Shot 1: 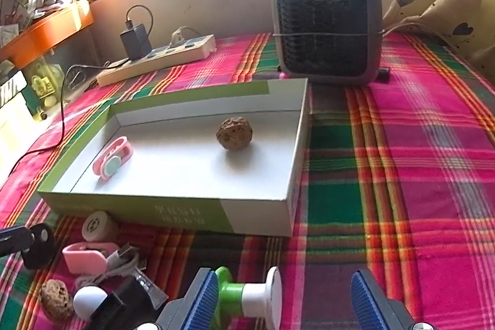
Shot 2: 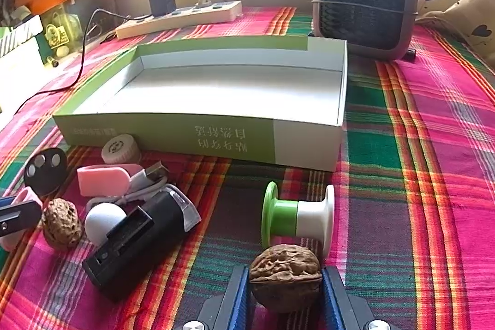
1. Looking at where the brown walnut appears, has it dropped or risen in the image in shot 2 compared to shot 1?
Dropped
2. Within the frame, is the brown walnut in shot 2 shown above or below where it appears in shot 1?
Below
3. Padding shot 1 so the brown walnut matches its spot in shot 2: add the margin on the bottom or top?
Top
